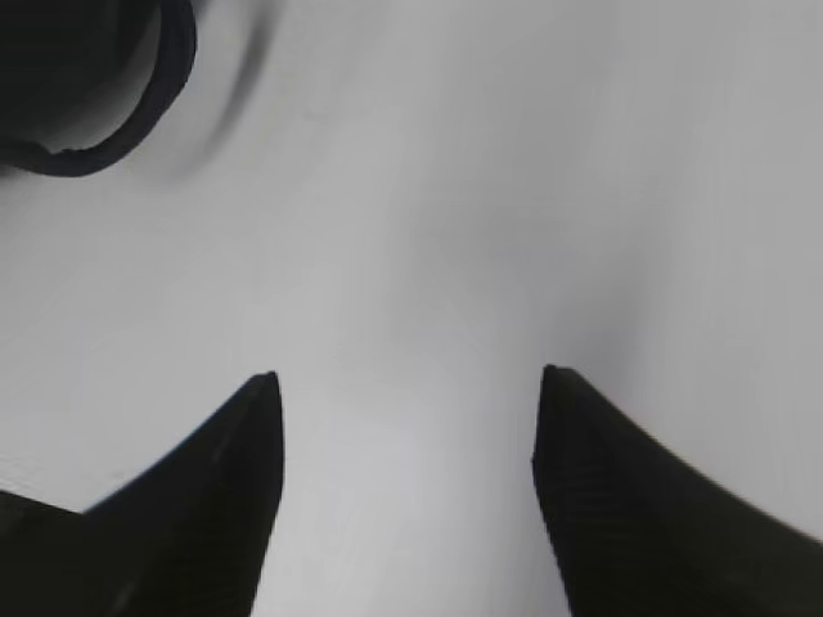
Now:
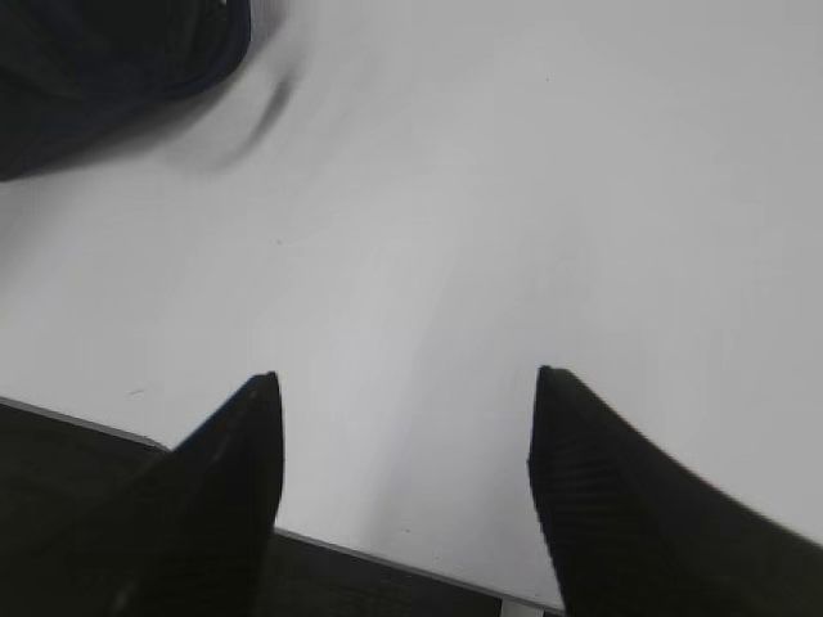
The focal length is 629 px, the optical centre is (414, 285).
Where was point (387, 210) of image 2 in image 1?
[397, 237]
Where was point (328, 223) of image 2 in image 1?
[325, 257]
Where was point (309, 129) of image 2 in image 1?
[297, 105]
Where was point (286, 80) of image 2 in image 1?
[263, 17]
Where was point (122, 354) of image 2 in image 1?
[104, 438]
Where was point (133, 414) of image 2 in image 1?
hidden
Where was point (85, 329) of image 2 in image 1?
[60, 407]
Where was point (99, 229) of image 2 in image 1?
[55, 269]
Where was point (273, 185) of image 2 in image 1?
[255, 200]
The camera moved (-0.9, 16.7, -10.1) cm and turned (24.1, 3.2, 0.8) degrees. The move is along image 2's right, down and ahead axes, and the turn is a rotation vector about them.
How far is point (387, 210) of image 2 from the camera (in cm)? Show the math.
Same point in image 1: (397, 237)
Lens distortion: small
With the camera's turn undone = (397, 237) rotated by (-24.1, -3.2, -0.8) degrees = (360, 512)
Parallax in y = 512 - 210 = 302 px
Pixels from centre = 512 - 285 = 227 px
Depth = (focal length × move down - pixels from centre × move ahead) / parallax = (629 × 16.7 - 227 × (-10.1)) / 302 = (10504.3 - (-2292.7)) / 302 = 12797 / 302 = 42.4 cm
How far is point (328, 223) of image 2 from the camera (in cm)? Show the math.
Same point in image 1: (325, 257)
Lens distortion: small
With the camera's turn undone = (325, 257) rotated by (-24.1, -3.2, -0.8) degrees = (282, 536)
Parallax in y = 536 - 223 = 313 px
Pixels from centre = 536 - 285 = 251 px
Depth = (focal length × move down - pixels from centre × move ahead) / parallax = (629 × 16.7 - 251 × (-10.1)) / 313 = (10504.3 - (-2535.1)) / 313 = 13039.4 / 313 = 41.7 cm
